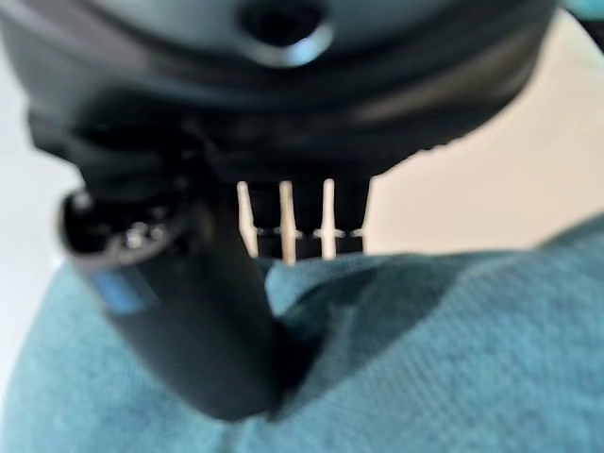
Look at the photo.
* **the spot at [208, 258] depth value:** 6 centimetres
* **the spot at [394, 433] depth value:** 8 centimetres
* **the spot at [405, 309] depth value:** 9 centimetres
* **the spot at [43, 147] depth value:** 6 centimetres
